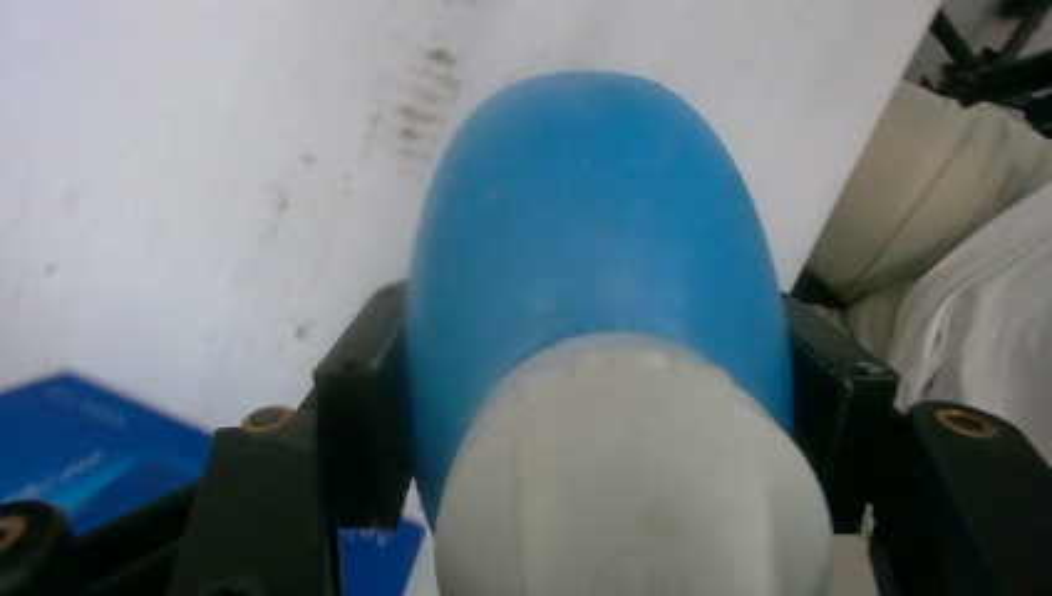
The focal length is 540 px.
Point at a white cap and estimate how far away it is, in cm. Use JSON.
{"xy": [633, 485], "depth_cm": 5.5}
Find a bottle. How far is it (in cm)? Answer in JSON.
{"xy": [596, 336], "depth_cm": 7.0}
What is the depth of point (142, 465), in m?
0.29
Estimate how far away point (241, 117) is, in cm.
30.5
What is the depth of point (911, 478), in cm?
7.2
